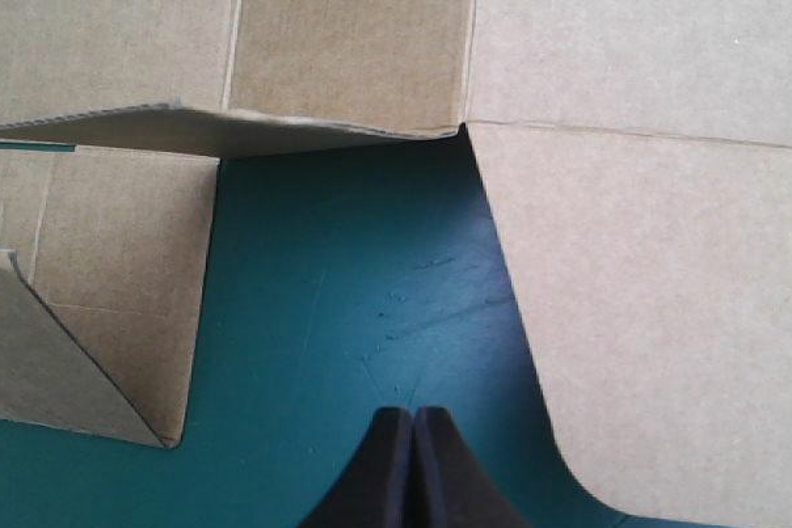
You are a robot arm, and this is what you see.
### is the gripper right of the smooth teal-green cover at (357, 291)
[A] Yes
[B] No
[A] Yes

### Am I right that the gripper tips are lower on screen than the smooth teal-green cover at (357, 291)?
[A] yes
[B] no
[A] yes

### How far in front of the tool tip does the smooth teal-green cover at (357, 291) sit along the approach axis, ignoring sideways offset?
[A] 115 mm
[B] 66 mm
[A] 115 mm

